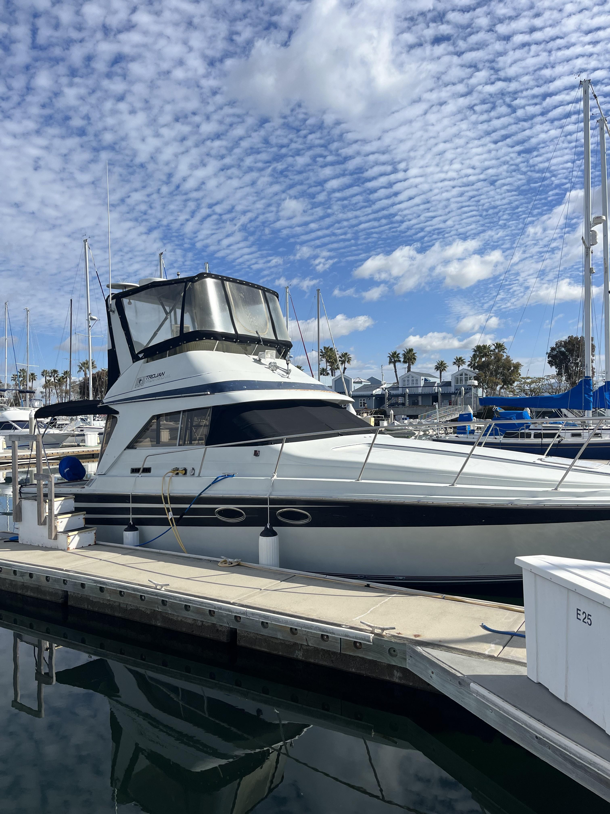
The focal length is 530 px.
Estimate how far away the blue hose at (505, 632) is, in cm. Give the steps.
Edges: (480, 626), (525, 636)
Real span: about 37.8 cm
Span in the image = sqrt((525 - 480)^2 + (636 - 626)^2) = 46 px
Depth = focal length * real span / span in the image = 530 * 37.8 / 46 = 435.5 cm
